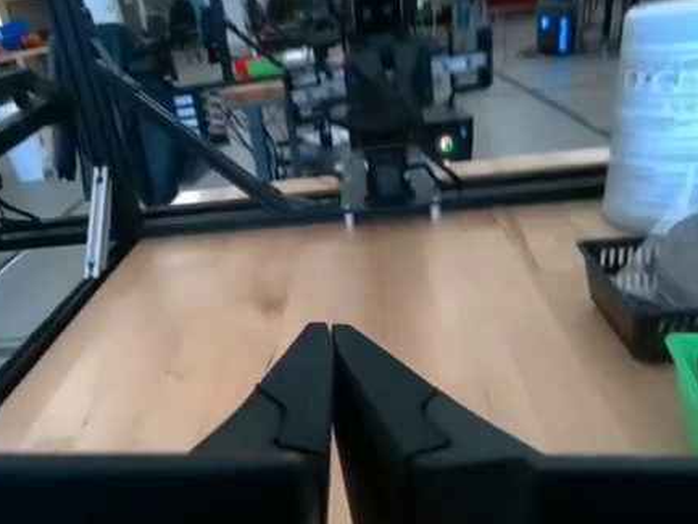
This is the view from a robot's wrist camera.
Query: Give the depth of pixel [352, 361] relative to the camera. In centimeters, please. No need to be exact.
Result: 9
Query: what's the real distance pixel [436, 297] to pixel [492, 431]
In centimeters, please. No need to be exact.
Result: 45
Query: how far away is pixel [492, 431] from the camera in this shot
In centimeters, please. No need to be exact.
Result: 7
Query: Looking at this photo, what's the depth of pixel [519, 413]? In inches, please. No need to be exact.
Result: 15
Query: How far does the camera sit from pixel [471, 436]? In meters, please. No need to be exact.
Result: 0.07
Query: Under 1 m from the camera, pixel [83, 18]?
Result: yes
